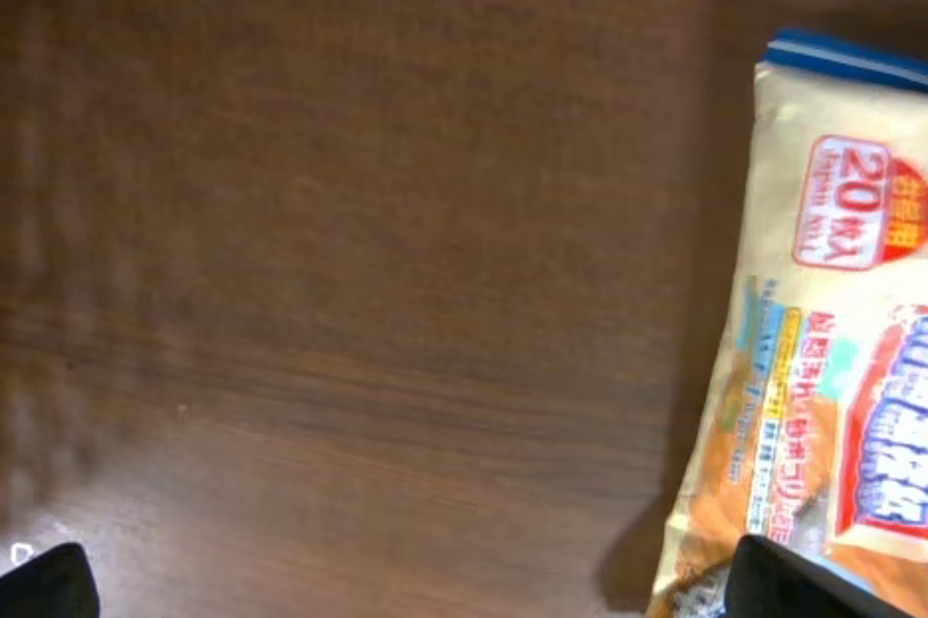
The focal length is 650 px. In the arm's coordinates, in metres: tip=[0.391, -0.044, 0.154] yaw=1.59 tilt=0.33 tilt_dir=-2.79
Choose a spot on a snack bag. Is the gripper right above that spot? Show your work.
Snack bag: pixel (871, 458)
Spot straight below the gripper: (459, 377)
Gap right in the image ≈ 0.134 m
Gap up in the image ≈ -0.017 m
Image right, in the arm's axes = (cos(yaw), sin(yaw)) = (cos(1.59), sin(1.59)) = (-0.019, 1.000)
Image up, in the arm's axes = (-sin(yaw), cos(yaw)) = (-1.000, -0.019)
Move = gap right * image right + gap up * image up = 0.134 * (-0.019, 1.000) + (-0.017) * (-1.000, -0.019) = (0.014, 0.134) m
New position = tip + move = (0.391, -0.044) + (0.014, 0.134) = (0.405, 0.090) m
Distance to move = sqrt(0.014^2 + 0.134^2) = 0.135 m
Lined up (within 0.02 m)? 0.135 >= 0.02, so no
